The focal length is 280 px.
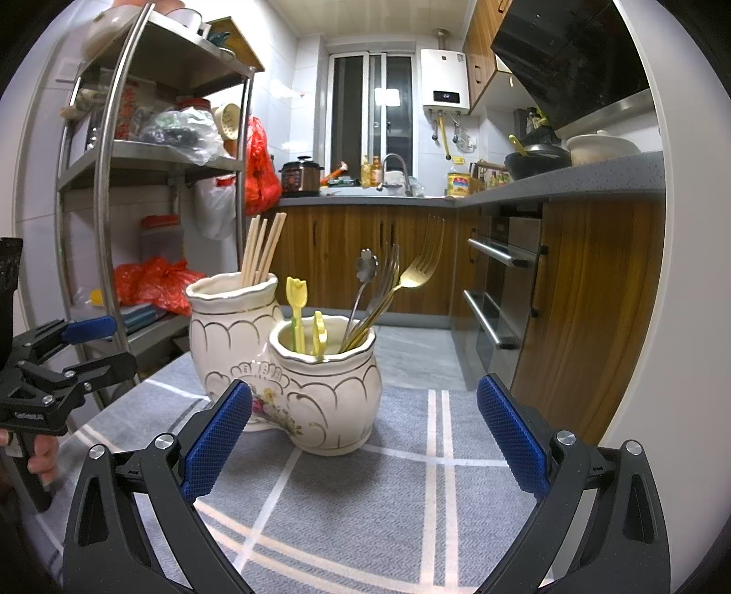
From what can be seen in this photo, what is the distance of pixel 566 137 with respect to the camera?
0.971 metres

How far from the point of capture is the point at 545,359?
0.446 meters

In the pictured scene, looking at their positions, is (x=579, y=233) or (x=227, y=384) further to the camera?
(x=579, y=233)

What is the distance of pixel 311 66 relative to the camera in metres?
1.623

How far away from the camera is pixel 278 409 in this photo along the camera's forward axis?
196 millimetres

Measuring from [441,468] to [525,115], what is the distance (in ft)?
6.774

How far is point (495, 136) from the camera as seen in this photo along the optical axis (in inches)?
60.79

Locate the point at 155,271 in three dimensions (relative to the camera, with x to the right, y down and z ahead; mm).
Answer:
(-553, -79, 585)

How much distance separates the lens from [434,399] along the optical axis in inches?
10.95

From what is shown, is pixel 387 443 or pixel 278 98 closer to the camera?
pixel 387 443

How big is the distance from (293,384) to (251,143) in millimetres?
1512

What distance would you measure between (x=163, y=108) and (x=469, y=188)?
177.0 centimetres

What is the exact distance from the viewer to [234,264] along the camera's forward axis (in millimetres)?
1370

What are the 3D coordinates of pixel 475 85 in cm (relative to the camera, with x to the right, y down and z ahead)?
(72.3, -143.6, 135.7)

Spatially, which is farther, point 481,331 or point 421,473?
point 481,331

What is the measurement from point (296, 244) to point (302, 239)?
0.173ft

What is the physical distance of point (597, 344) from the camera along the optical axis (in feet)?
0.937

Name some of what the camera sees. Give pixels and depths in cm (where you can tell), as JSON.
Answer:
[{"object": "cream ceramic two-pot holder", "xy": [283, 366], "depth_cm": 18.9}, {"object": "steel shelf rack", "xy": [114, 183]}, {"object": "grey striped cloth", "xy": [387, 493], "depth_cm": 17.0}, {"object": "oven", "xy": [503, 292], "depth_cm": 72.5}, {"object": "flower-ended spoon", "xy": [366, 266], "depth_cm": 24.3}]
